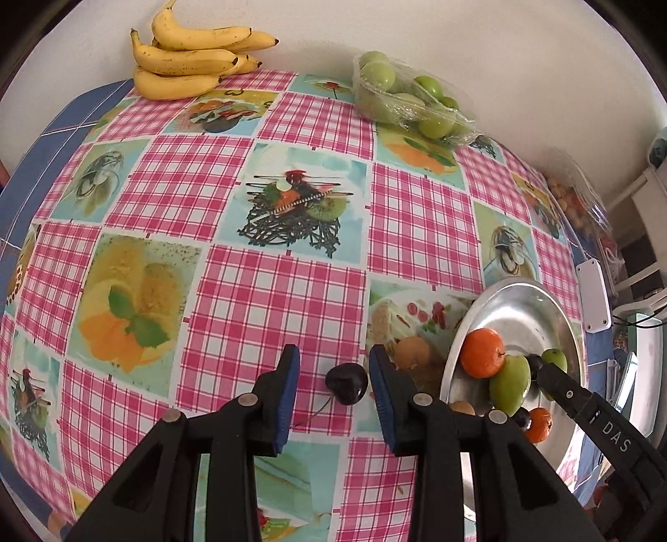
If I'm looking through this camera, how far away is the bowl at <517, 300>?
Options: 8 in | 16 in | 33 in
8 in
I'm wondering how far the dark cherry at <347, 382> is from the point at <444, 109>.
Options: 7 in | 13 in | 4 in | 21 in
13 in
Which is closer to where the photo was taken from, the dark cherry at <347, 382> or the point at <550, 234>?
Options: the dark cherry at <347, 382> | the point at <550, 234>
the dark cherry at <347, 382>
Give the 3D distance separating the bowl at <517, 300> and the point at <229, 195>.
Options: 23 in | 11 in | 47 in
11 in
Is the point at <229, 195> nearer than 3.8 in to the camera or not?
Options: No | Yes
No
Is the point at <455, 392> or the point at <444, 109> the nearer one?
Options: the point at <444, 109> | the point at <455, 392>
the point at <455, 392>
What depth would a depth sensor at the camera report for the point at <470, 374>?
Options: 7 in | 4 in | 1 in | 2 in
7 in
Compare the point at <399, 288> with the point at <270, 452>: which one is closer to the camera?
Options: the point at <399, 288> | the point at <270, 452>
the point at <270, 452>
